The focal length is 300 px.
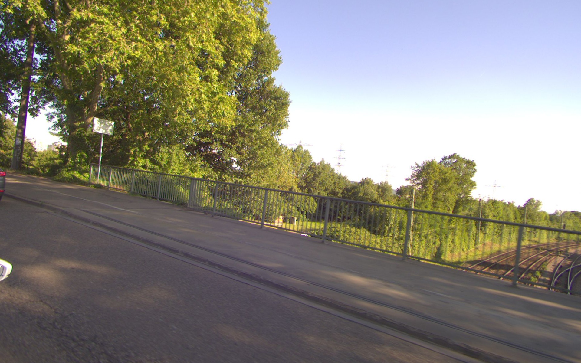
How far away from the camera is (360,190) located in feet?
253

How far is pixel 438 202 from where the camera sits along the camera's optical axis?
53.9 meters

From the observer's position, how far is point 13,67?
22.9m

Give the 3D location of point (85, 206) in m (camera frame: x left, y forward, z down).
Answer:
(6.67, 9.64, 0.51)

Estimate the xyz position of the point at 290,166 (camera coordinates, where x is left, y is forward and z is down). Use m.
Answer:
(0.25, 54.25, -4.02)

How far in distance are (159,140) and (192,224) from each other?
13254 mm

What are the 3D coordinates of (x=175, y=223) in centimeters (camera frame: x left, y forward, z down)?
(330, 846, 93)

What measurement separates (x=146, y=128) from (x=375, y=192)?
68.9 metres

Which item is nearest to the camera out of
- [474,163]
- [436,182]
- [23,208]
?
[23,208]

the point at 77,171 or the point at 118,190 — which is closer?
the point at 118,190

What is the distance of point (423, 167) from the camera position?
2096 inches

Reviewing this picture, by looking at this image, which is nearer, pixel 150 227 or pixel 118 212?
pixel 150 227

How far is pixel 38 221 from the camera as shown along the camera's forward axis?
7.25m

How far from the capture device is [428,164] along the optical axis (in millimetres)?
52420

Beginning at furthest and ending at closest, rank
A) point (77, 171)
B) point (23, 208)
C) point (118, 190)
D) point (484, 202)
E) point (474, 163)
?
1. point (484, 202)
2. point (474, 163)
3. point (77, 171)
4. point (118, 190)
5. point (23, 208)

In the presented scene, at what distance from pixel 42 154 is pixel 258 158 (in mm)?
62787

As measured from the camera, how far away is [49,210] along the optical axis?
338 inches

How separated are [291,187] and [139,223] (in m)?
47.1

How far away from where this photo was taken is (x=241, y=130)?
23188 mm

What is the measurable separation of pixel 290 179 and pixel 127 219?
4647 centimetres

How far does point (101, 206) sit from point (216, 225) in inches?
174

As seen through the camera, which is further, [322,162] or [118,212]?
[322,162]

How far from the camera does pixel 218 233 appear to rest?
25.1 ft
